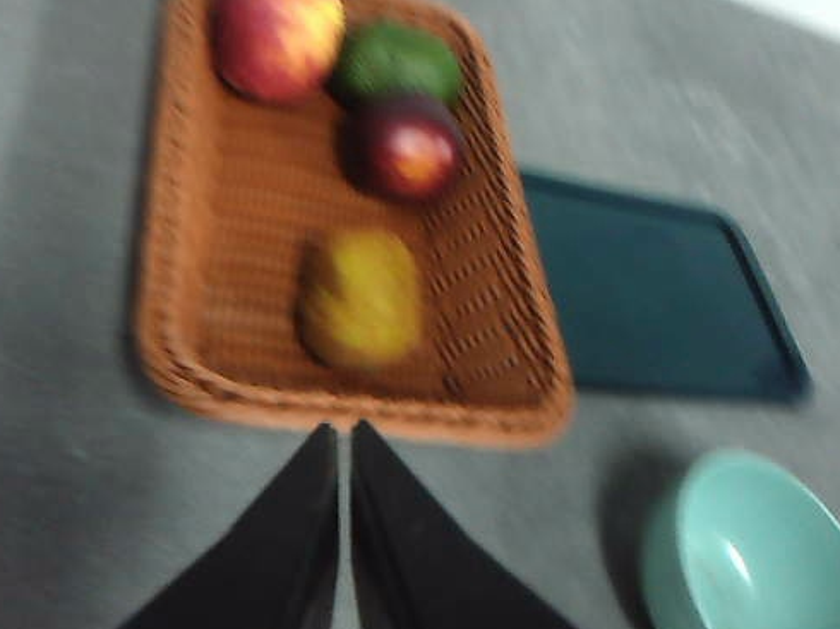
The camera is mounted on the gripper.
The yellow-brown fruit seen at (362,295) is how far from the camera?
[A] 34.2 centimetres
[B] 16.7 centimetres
[A]
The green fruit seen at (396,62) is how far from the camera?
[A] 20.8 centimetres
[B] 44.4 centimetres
[B]
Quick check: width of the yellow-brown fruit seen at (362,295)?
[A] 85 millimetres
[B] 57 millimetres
[B]
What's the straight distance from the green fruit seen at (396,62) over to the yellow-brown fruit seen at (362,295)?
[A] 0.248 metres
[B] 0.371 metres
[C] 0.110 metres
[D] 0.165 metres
[D]
